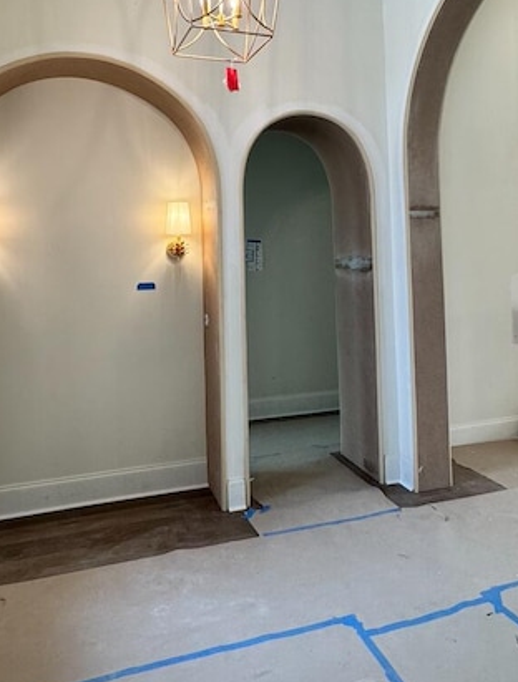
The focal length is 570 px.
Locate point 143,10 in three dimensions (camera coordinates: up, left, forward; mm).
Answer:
(2049, 719, 3181)

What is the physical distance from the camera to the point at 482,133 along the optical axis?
4445mm

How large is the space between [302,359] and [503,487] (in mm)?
2425

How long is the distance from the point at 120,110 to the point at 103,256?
99 centimetres

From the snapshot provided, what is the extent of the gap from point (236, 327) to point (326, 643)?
1.69 metres

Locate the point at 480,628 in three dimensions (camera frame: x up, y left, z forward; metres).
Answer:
(-1.14, -0.92, 2.69)

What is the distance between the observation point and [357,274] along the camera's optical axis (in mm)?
4124

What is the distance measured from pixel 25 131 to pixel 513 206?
3.81 meters

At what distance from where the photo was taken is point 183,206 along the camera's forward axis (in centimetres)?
376

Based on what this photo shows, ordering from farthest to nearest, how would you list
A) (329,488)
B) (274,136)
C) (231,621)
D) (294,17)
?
(274,136) > (329,488) > (294,17) > (231,621)

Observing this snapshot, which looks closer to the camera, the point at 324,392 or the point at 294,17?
the point at 294,17

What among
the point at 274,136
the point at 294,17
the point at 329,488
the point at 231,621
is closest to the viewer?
the point at 231,621

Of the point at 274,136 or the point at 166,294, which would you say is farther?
the point at 274,136

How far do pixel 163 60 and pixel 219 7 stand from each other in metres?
1.39

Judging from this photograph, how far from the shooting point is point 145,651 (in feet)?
8.59

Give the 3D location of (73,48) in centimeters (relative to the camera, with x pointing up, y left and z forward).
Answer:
(174, 110, 309)

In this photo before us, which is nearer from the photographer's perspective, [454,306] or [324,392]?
[454,306]

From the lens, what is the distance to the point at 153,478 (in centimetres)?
408

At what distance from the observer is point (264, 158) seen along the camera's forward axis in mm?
5544

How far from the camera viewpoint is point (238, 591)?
9.87 feet

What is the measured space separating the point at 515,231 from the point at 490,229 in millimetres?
239

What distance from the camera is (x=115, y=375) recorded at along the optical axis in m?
3.92

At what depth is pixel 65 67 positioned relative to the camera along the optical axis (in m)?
3.26
